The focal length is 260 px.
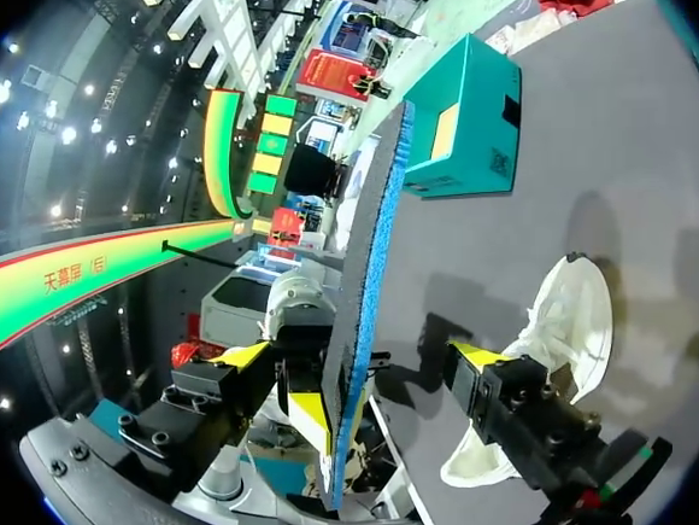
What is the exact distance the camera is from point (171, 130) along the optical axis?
4725mm

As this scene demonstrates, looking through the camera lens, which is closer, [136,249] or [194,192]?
[136,249]

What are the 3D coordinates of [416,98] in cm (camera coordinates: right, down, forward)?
(19.4, -48.2, 62.3)

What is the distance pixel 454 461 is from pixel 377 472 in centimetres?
191.1

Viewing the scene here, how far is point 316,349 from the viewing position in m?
0.21

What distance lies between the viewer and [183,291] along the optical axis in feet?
20.74

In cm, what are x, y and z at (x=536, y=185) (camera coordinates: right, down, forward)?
(29.2, -11.9, 30.7)

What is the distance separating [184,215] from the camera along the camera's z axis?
6.56 m

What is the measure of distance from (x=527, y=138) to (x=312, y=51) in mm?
7699

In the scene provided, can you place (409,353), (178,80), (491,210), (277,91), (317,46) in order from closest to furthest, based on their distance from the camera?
(491,210)
(409,353)
(178,80)
(317,46)
(277,91)

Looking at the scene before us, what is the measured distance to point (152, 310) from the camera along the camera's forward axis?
5.81 metres

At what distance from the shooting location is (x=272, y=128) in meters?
6.63

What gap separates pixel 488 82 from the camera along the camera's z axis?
1.042ft

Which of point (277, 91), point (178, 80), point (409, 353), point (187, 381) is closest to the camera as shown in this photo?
point (187, 381)

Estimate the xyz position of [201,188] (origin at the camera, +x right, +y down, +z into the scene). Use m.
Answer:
(-4.633, -2.258, 6.801)

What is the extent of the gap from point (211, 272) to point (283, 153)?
159.06 inches

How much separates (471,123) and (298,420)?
0.43 meters

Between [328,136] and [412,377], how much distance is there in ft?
23.60

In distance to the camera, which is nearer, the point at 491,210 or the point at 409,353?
the point at 491,210

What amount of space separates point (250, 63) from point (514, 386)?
8.72 metres

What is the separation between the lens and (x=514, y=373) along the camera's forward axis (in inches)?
2.64

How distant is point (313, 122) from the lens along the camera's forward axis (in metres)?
6.50

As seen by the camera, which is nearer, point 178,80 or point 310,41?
point 178,80
